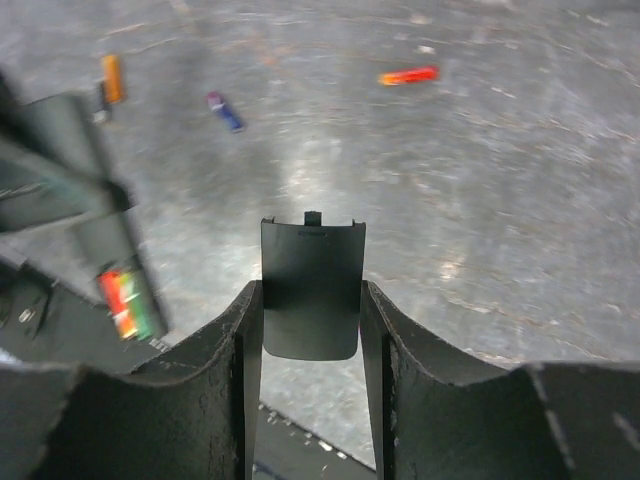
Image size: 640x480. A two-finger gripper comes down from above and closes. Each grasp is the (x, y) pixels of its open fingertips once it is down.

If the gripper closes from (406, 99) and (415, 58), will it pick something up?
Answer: Yes

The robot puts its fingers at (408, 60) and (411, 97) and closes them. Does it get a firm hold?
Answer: Yes

